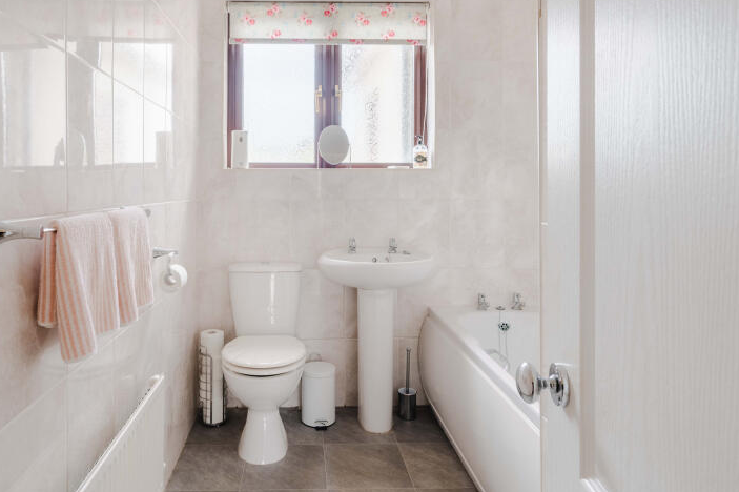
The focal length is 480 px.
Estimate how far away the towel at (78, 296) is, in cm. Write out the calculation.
Opposite edges: (77, 216), (89, 356)
True size: about 28.0 cm
Apparent size = sqrt((89 - 77)^2 + (356 - 216)^2) = 141 px
Distance = focal length * true size / apparent size = 480 * 28.0 / 141 = 95.3 cm
